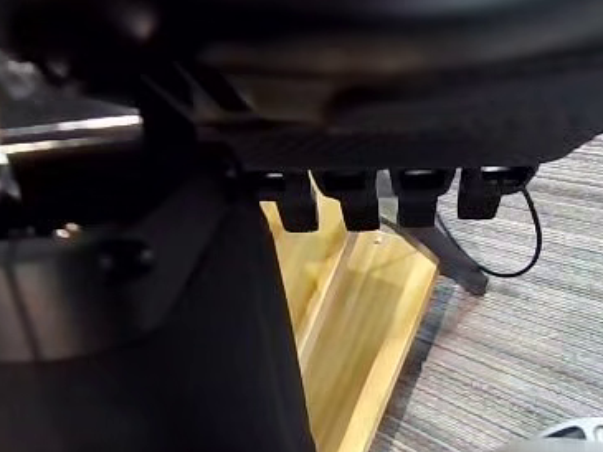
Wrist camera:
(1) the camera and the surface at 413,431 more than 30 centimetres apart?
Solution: yes
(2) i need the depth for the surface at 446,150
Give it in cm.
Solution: Measured from the camera, the surface at 446,150 is 6.6 centimetres away.
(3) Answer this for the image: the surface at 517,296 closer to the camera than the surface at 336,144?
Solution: no
